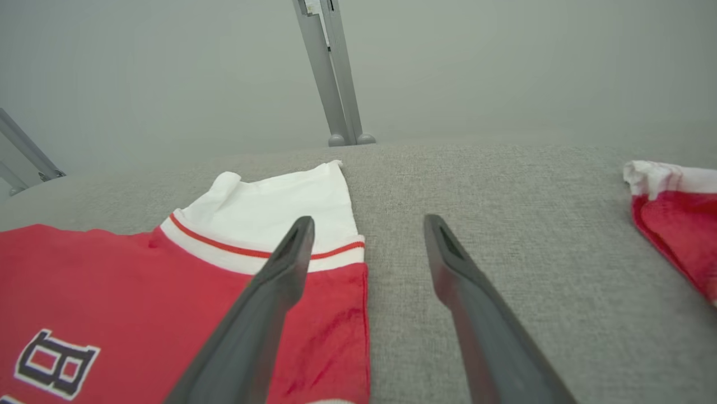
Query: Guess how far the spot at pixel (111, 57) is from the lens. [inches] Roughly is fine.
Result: 24 in
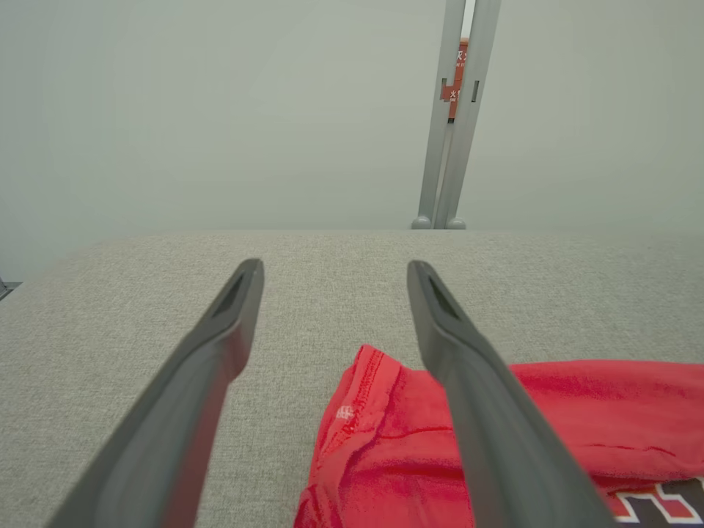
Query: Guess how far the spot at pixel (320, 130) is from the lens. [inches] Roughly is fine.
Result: 25 in
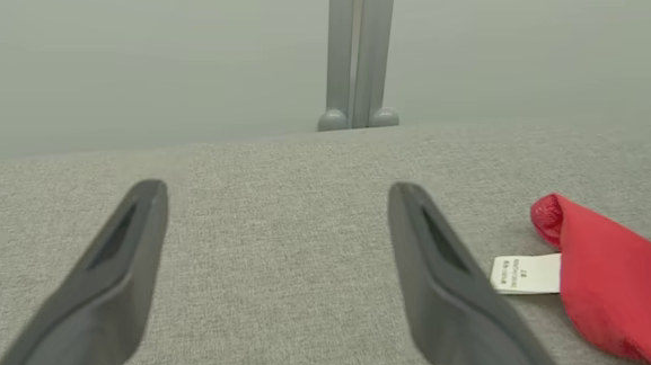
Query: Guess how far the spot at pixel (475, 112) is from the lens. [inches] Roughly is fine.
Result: 31 in
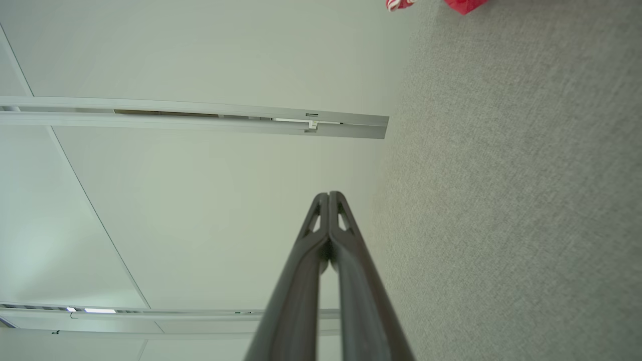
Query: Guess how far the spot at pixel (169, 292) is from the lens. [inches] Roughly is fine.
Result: 44 in
